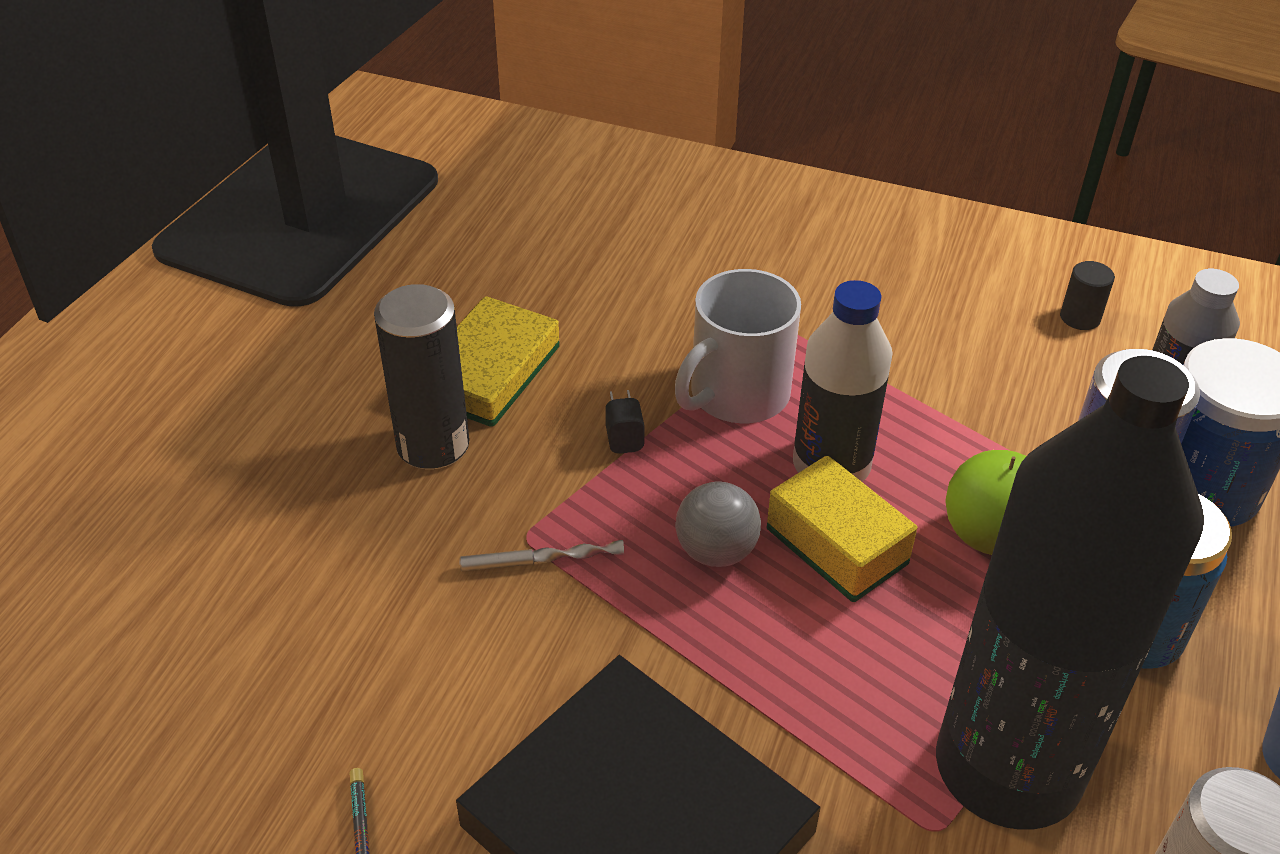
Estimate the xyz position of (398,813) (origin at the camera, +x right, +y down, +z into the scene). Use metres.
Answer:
(-0.140, 0.223, 0.784)

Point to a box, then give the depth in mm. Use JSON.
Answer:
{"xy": [633, 782], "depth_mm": 766}

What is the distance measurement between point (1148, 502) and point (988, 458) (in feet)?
0.968

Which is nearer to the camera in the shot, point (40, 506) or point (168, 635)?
point (168, 635)

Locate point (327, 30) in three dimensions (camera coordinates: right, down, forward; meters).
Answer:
(-0.263, -0.333, 1.141)

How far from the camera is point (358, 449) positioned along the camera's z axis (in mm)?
993

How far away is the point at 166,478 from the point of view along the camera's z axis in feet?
3.184

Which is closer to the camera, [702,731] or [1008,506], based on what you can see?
[1008,506]

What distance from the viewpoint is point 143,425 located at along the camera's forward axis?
3.309 ft

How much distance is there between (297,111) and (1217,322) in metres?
0.723

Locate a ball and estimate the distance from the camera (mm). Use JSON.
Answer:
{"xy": [718, 524], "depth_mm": 876}

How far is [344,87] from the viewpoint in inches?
53.12

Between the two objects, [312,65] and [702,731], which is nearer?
[702,731]

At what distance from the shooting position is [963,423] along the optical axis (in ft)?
3.338

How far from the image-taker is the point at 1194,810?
644mm

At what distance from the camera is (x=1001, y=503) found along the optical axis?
2.885ft

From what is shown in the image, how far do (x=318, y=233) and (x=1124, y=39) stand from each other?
1.776 metres

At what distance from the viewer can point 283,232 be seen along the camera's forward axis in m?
1.162

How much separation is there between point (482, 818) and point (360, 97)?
82.0cm
